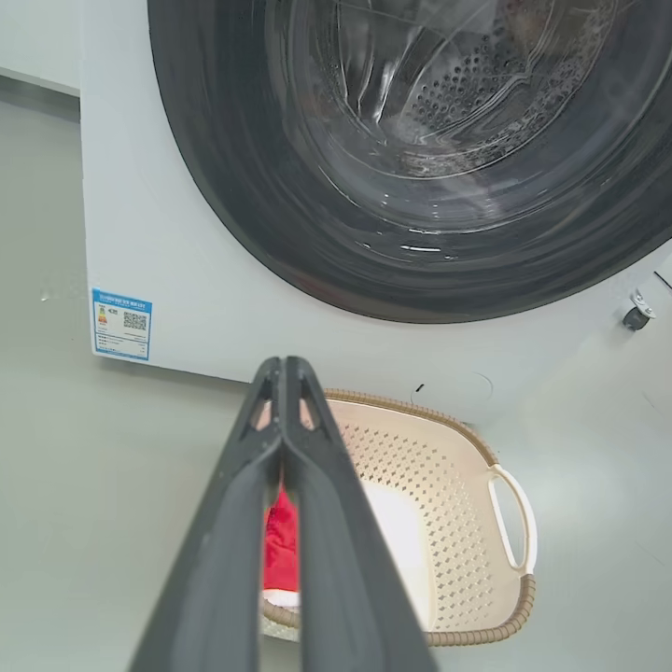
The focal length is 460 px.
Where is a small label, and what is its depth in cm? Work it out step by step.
Pixel: (119, 311)
Edge pixels: (94, 322), (150, 327)
Apparent span = √((150 − 94)² + (327 − 322)²) = 56 px
Actual span ≈ 7.1 cm
Distance from the camera = focal length × actual span / apparent span = 460 × 7.1 / 56 = 58.3 cm
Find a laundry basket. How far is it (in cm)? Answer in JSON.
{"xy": [422, 458], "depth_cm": 56.3}
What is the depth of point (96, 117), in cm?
38.8
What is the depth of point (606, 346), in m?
1.106
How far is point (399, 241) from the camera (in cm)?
44.6
